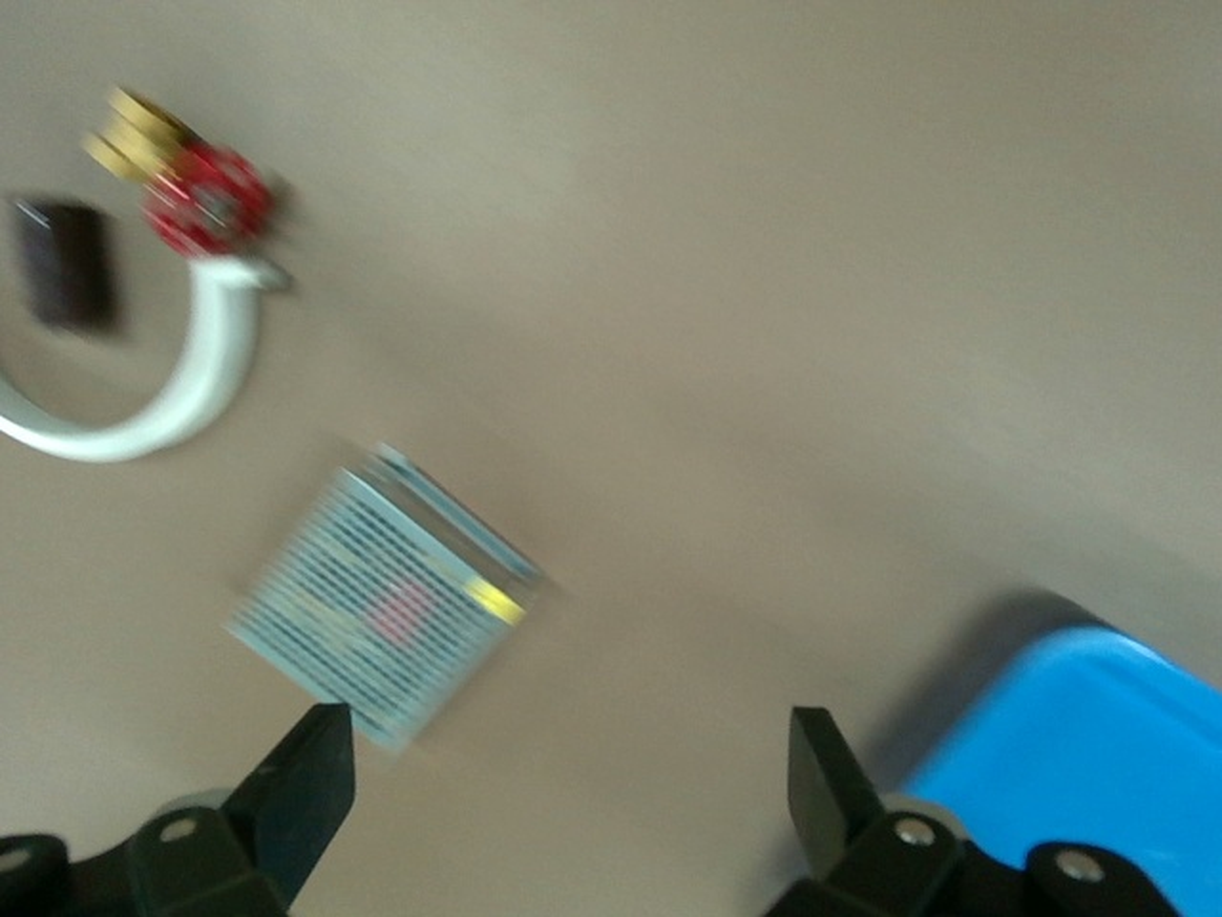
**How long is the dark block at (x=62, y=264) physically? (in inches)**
2.4 in

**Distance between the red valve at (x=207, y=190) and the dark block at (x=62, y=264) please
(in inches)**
3.7 in

